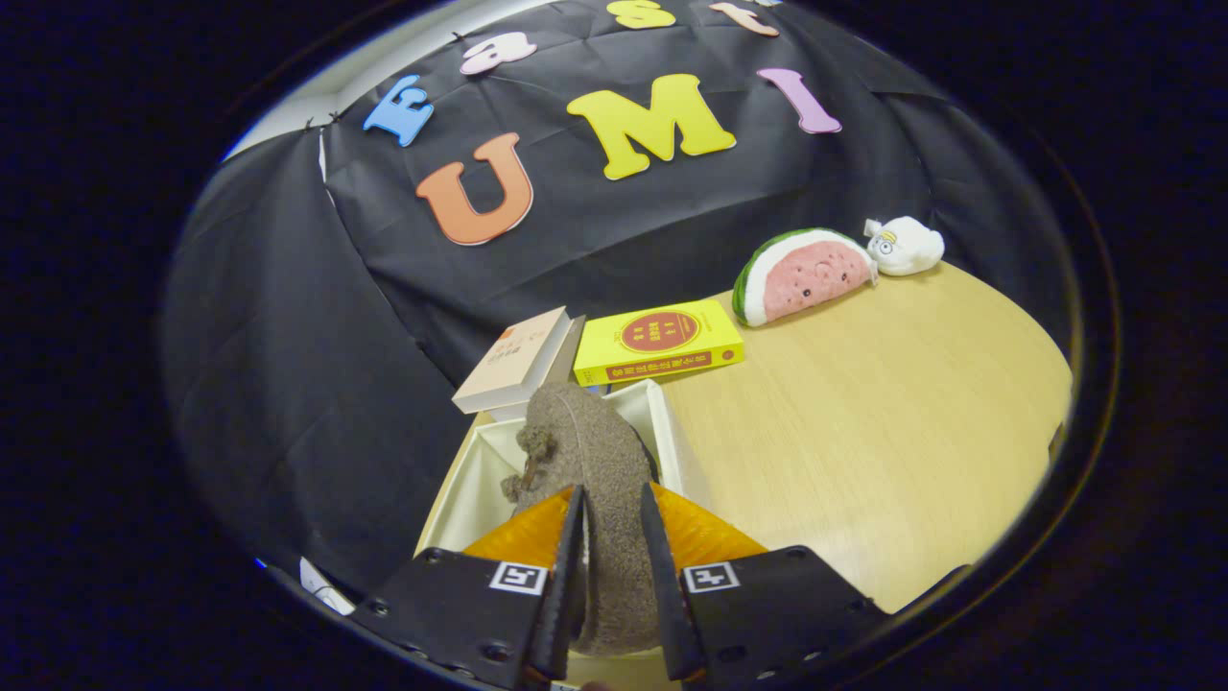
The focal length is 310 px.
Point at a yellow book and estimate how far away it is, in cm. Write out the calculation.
Position in the image: (679, 337)
Edge pixels: (577, 354), (736, 328)
Span in the image = sqrt((736 - 577)^2 + (354 - 328)^2) = 161 px
Physical span: about 26.3 cm
Distance = focal length * physical span / span in the image = 310 * 26.3 / 161 = 50.6 cm
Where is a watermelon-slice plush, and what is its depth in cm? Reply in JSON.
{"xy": [812, 262], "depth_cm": 45.0}
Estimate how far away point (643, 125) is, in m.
0.57
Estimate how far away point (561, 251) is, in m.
0.75
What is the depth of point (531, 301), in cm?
82.1
